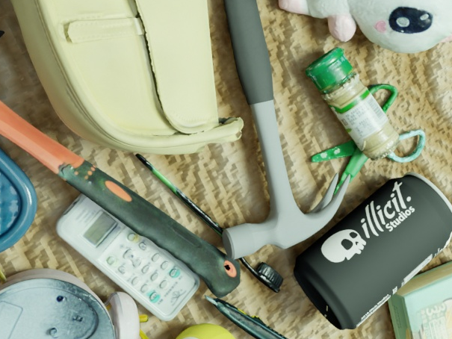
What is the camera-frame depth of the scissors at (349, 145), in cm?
67.7
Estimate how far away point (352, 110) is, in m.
0.625
